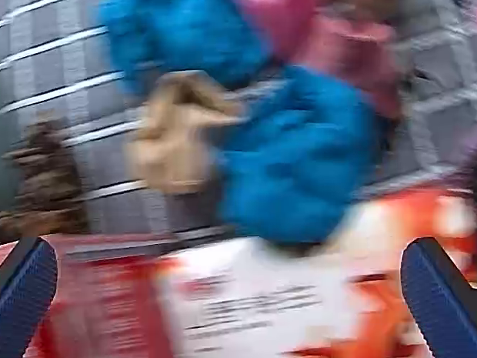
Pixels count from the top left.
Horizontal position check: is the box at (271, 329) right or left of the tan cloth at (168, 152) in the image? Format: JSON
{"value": "right"}
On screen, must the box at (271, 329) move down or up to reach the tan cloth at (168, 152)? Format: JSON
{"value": "up"}
